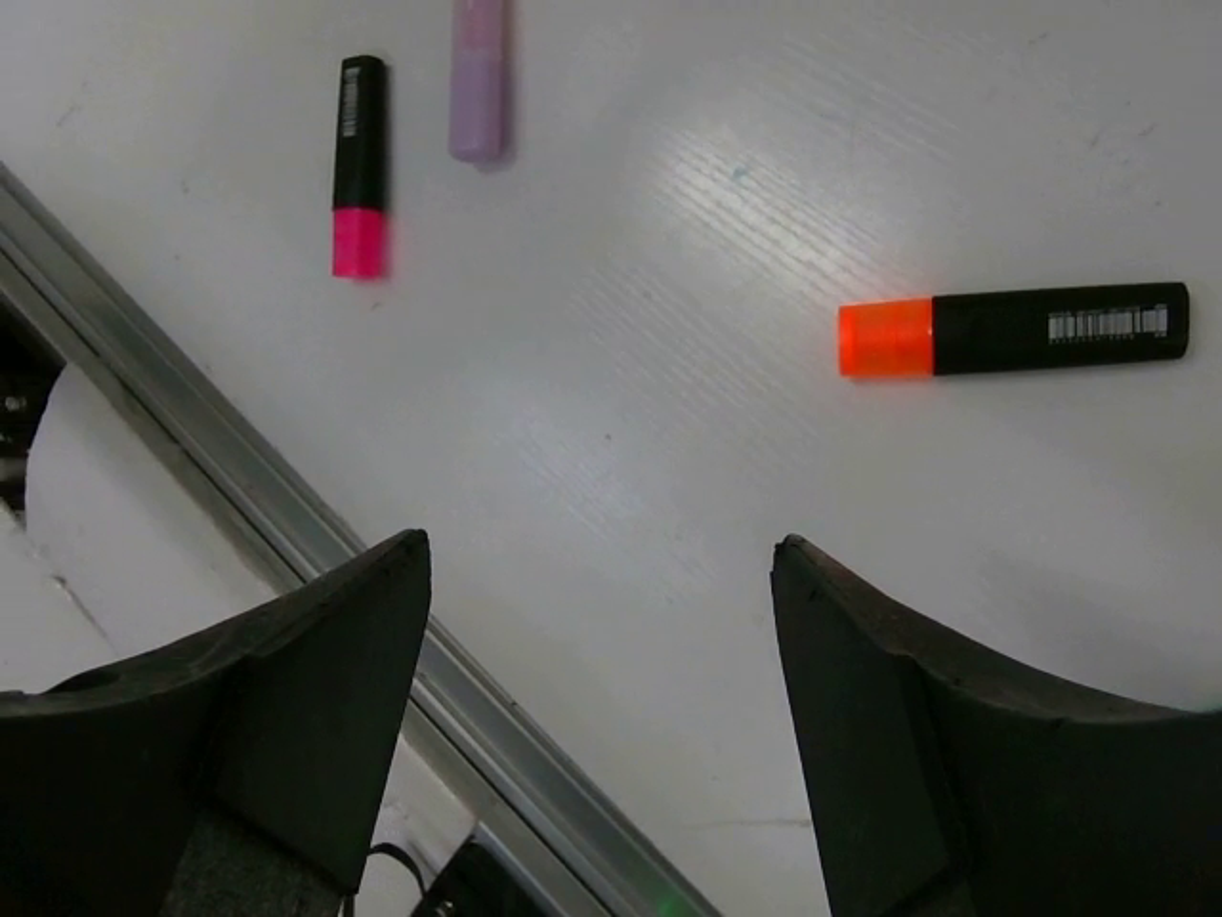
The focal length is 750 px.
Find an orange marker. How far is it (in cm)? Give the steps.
Location: (1083, 325)
Edge pixels: (1011, 294), (1016, 370)
Apparent size = sqrt((1016 - 1011)^2 + (370 - 294)^2) = 76 px
Real size: about 2.5 cm
Depth = focal length * real size / apparent size = 750 * 2.5 / 76 = 24.7 cm
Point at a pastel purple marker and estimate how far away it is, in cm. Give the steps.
Location: (478, 67)
Edge pixels: (451, 80), (504, 81)
Apparent size = sqrt((504 - 451)^2 + (81 - 80)^2) = 53 px
Real size: about 2.4 cm
Depth = focal length * real size / apparent size = 750 * 2.4 / 53 = 34.0 cm
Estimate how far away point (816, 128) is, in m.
0.28
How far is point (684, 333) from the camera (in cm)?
30.7
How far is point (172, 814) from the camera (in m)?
0.07
